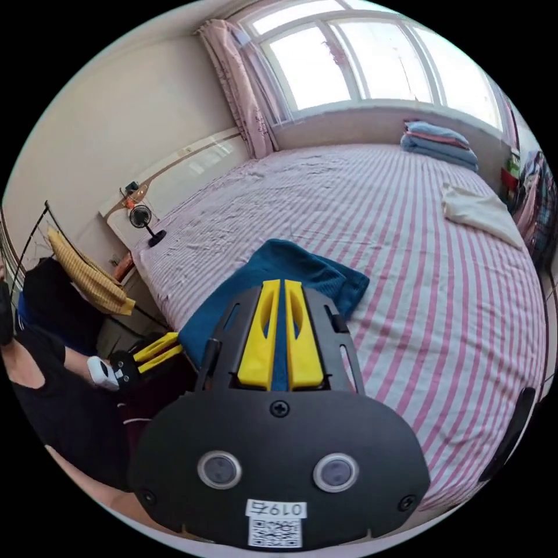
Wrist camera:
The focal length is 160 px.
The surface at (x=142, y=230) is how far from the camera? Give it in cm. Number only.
142.3

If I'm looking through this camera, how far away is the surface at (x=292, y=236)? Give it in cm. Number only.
54.5

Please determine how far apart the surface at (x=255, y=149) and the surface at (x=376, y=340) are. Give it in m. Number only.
2.769

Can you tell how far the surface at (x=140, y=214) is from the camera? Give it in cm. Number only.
104.5

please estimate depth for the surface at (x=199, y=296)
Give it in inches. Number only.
19.9

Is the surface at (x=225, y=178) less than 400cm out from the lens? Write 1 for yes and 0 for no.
1

